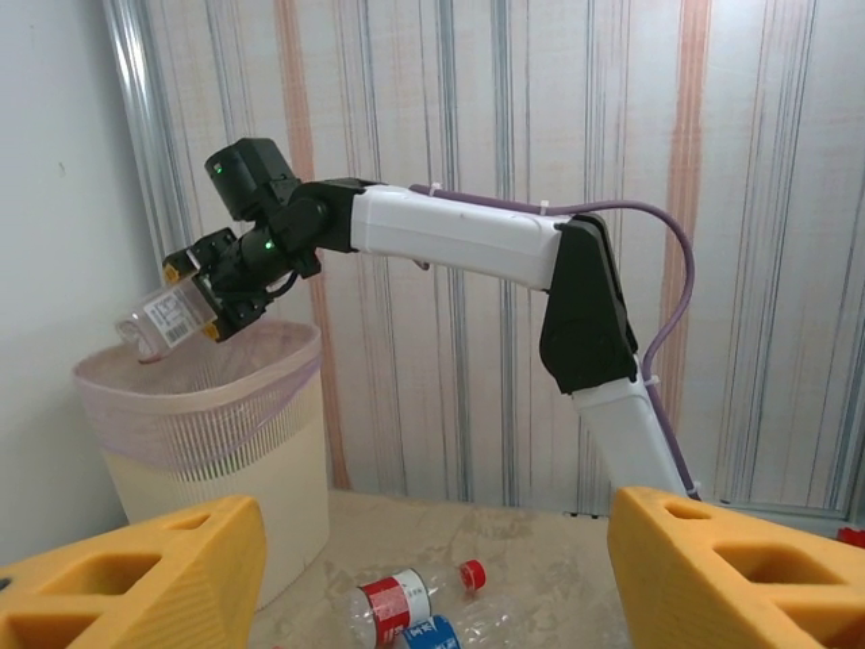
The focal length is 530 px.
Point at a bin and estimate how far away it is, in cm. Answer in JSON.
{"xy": [204, 398], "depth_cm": 50.6}
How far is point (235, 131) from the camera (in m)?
0.80
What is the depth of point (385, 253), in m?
0.44
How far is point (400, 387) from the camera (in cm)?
84.9
